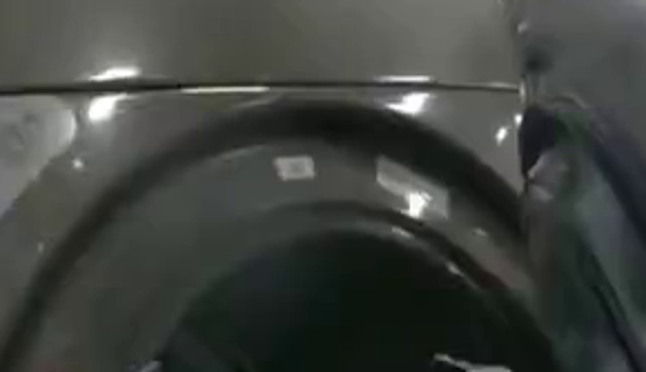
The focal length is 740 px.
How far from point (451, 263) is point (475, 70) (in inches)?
8.28

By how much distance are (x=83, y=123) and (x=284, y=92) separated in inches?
6.07

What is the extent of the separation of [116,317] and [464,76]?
39.5 centimetres

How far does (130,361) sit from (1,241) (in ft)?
0.322

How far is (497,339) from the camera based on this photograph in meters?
0.583

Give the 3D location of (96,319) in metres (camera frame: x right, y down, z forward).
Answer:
(-0.128, 0.076, 0.406)

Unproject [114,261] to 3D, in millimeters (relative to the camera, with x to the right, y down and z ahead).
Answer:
(-123, 44, 422)

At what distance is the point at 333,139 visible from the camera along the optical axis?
0.549 metres

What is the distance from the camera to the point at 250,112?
50.4cm

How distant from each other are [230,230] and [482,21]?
388 millimetres

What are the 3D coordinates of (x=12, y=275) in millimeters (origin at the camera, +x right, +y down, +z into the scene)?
(-166, 48, 380)

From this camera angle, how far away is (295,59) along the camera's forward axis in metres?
0.549

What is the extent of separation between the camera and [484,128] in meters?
0.658

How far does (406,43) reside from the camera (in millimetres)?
641

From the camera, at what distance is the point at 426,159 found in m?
0.586

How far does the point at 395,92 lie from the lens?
23.71 inches

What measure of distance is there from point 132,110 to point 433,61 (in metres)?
0.300

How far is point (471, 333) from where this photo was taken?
0.577 meters
